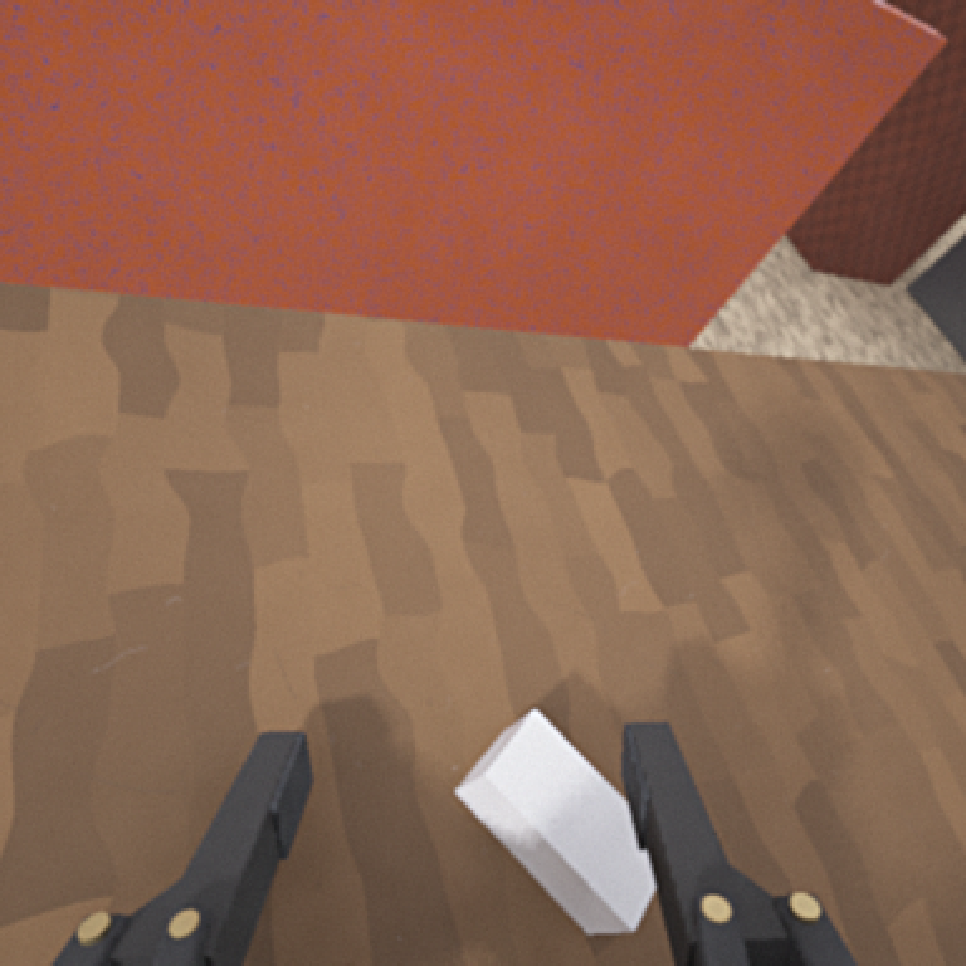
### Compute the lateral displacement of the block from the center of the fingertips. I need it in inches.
right by 0.9 in

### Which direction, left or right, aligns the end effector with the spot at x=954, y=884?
right

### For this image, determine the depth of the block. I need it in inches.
6.2 in

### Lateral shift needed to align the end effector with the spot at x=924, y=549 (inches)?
right by 8.9 in

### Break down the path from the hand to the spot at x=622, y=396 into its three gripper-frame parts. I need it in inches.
right by 2.6 in, then up by 1.8 in, then forward by 6.8 in

